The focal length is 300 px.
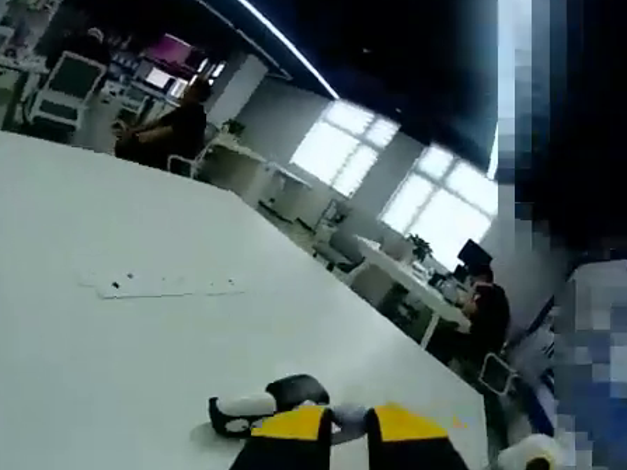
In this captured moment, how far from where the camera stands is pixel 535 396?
6.370ft

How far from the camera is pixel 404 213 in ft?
15.304

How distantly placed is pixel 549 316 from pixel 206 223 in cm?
419.1

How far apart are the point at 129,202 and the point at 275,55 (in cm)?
555.6

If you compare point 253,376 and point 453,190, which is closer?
point 253,376

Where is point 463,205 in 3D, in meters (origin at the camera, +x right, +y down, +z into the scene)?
(2.349, -0.513, 4.241)

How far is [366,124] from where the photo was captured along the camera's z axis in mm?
5100

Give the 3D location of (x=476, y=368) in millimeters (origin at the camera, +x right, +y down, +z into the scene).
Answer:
(1283, 1045, 1917)

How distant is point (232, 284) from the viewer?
20.34 inches

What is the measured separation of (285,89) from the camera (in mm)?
5924

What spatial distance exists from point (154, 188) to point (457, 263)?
425.3 cm

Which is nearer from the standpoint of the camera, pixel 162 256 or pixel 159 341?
pixel 159 341

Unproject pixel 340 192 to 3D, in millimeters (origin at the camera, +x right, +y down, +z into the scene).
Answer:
(459, -742, 5161)

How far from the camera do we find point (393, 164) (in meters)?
4.820

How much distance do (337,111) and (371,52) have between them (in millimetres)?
2262

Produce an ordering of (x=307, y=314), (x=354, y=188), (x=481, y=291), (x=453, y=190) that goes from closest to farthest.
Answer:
(x=307, y=314) < (x=481, y=291) < (x=453, y=190) < (x=354, y=188)

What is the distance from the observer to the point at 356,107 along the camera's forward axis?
521.1 centimetres

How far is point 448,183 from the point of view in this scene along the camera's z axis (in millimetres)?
4394

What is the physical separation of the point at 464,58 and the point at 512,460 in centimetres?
302.8

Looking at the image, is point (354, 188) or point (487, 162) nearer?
point (487, 162)

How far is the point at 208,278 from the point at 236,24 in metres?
5.453

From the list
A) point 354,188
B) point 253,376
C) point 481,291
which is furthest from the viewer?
point 354,188

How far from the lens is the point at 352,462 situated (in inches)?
10.48
